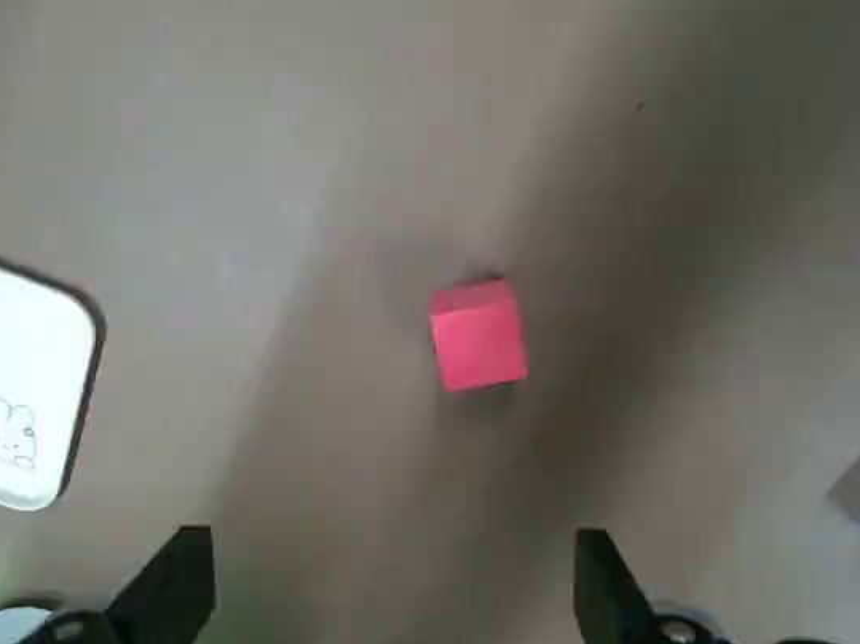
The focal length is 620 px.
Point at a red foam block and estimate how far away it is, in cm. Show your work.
Location: (479, 333)
Opposite edges: (432, 342), (520, 324)
Span in the image = √((520 - 432)² + (342 - 324)²) = 90 px
True span ≈ 6.1 cm
Distance from the camera = focal length × true span / span in the image = 620 × 6.1 / 90 = 42.0 cm
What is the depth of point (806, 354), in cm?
49.2
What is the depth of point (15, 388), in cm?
52.1
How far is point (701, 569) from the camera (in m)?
0.566
